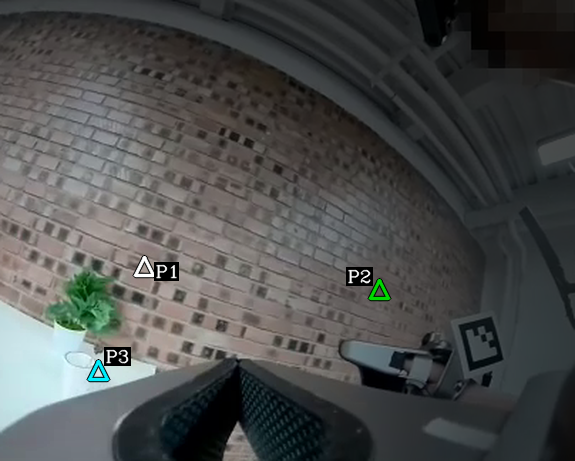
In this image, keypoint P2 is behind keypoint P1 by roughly 54.9 centimetres.
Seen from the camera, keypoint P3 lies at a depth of 38.9 centimetres.
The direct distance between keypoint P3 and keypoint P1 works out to 38.8 centimetres.
